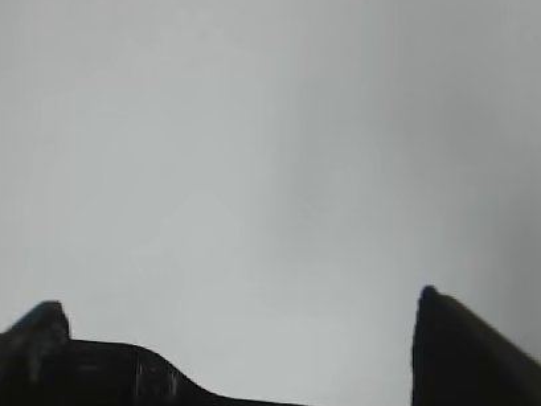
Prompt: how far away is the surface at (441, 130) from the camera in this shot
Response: around 37.1 centimetres

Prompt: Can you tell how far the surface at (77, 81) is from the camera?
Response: around 40.5 centimetres

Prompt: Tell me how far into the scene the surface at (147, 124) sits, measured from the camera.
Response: around 39.5 centimetres

